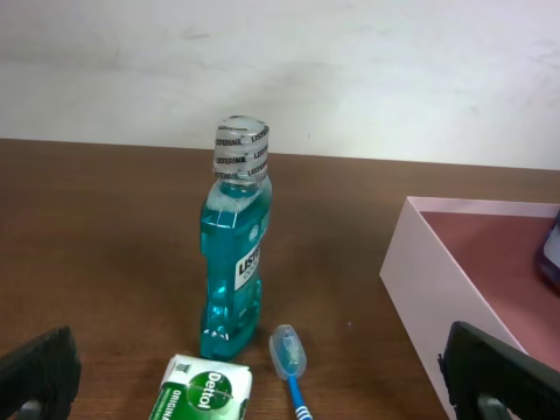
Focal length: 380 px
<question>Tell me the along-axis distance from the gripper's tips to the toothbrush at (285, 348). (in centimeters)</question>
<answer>Measured along the approach axis, the fingertips are short of the toothbrush at (285, 348) by 13.3cm.</answer>
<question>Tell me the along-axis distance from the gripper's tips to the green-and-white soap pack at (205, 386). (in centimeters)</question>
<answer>Measured along the approach axis, the fingertips are short of the green-and-white soap pack at (205, 386) by 8.9cm.</answer>
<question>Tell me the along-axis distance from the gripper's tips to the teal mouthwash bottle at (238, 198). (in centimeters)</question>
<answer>Measured along the approach axis, the fingertips are short of the teal mouthwash bottle at (238, 198) by 13.3cm.</answer>
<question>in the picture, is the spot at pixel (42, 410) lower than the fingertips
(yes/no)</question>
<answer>Yes.</answer>
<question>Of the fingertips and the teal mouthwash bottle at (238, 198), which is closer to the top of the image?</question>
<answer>The teal mouthwash bottle at (238, 198) is closer to the top edge than the fingertips.</answer>
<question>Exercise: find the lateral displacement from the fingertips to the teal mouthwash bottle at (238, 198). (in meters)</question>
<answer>The arm's lateral step to align the jaws with the teal mouthwash bottle at (238, 198) is 0.015m left.</answer>
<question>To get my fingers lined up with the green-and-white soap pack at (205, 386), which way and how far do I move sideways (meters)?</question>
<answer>The left/right displacement of the green-and-white soap pack at (205, 386) relative to the tool tip is 0.036m left.</answer>
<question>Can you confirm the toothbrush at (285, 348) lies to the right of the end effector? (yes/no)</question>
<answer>Yes.</answer>
